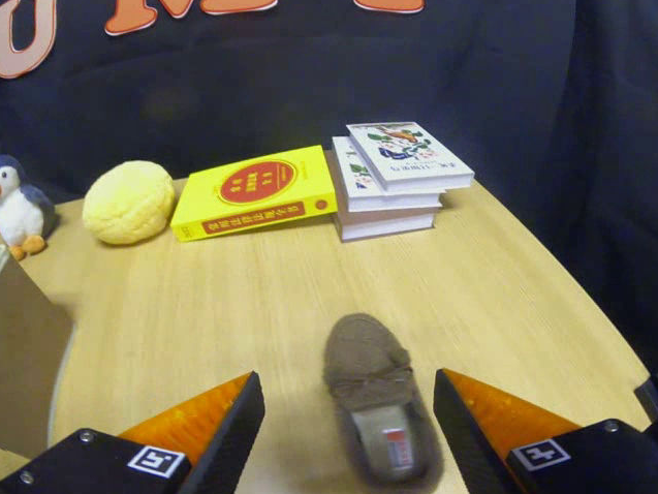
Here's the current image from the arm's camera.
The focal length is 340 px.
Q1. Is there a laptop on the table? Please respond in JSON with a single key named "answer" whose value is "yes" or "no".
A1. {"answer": "no"}

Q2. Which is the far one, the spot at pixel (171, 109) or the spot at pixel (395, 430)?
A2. the spot at pixel (171, 109)

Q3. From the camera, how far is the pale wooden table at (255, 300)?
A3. around 426 mm

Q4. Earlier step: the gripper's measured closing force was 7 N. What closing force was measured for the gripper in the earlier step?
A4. 7 N

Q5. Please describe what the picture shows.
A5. A gripper with orange-lined fingers is positioned over a pale wooden table holding a brown shoe, several books, a soft yellow ball and a penguin plush toy, with a dark cloth behind.

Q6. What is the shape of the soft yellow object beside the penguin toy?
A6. Roughly round

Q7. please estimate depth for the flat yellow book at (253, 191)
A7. around 531 mm

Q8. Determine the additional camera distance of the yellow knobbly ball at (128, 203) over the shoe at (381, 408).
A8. around 221 mm

